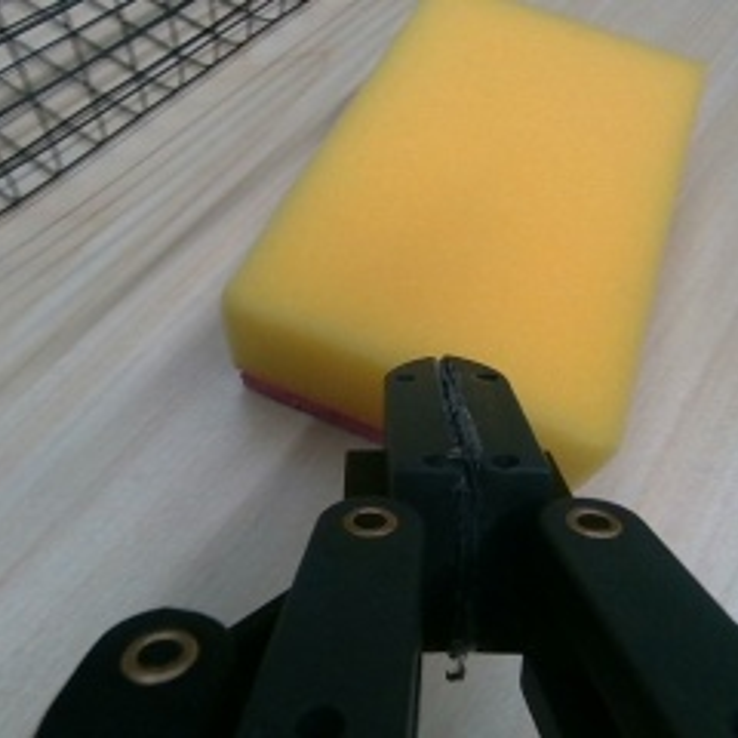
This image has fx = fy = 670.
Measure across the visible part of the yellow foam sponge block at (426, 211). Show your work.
Real size ≈ 7.0 cm
Edge pixels: (302, 180), (657, 271)
Apparent size = √((657 - 302)² + (271 - 180)²) = 366 px
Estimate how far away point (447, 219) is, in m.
0.114
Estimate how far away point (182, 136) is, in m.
0.170
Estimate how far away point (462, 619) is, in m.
0.078
